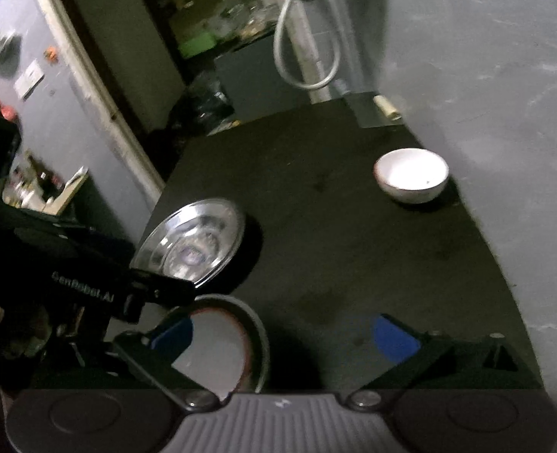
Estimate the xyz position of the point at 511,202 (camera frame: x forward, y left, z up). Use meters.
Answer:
(0.180, -0.197, 0.025)

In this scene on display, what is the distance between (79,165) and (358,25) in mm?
1111

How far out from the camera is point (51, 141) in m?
0.857

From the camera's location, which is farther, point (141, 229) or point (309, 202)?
point (141, 229)

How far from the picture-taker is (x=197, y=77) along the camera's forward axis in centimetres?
172.7

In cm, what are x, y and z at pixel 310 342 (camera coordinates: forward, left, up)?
(23.3, -2.8, -10.1)

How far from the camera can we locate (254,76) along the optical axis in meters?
1.118

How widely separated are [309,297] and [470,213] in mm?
206

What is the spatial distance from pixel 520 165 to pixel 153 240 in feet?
1.432

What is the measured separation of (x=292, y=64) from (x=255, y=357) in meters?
1.193

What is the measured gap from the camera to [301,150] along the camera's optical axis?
1.540 feet

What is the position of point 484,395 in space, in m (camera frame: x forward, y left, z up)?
(0.043, -0.047, -0.037)

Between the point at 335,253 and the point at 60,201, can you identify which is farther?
the point at 60,201

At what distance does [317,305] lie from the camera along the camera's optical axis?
0.846 feet

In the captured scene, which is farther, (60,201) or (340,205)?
(60,201)

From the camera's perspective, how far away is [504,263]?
20.5cm

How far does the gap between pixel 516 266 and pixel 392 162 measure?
7.61 inches

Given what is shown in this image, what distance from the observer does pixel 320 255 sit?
29.9 centimetres

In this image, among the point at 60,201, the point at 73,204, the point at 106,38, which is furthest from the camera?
the point at 106,38

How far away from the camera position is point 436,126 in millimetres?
311

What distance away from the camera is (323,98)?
843 millimetres

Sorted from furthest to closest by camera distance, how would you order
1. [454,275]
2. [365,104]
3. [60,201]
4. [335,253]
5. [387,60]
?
[60,201] → [365,104] → [387,60] → [335,253] → [454,275]

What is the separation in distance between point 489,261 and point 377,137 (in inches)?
10.93
